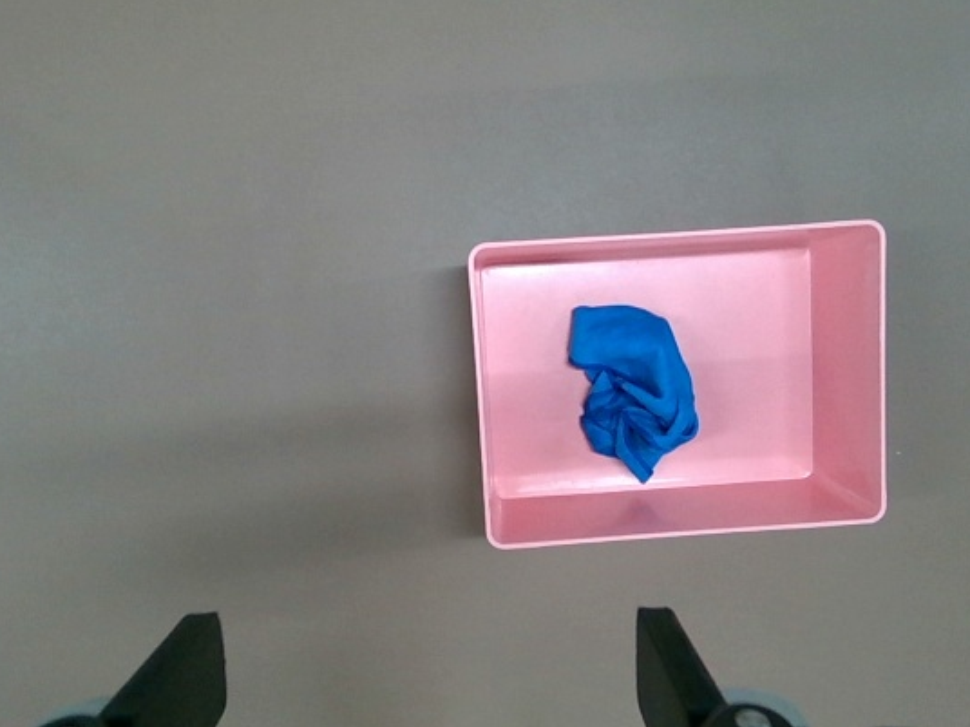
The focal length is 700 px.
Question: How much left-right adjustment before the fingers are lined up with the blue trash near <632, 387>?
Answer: right 5.7 inches

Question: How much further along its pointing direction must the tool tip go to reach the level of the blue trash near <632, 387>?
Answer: 16.4 inches

